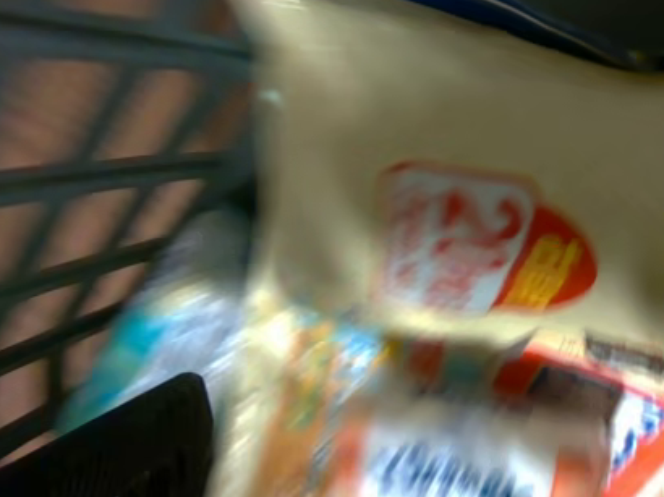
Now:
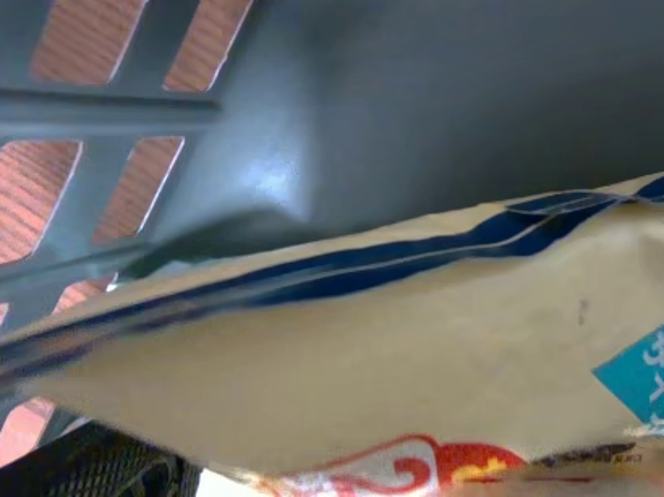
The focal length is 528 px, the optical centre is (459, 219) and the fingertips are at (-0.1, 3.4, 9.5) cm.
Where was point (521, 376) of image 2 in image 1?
[623, 184]
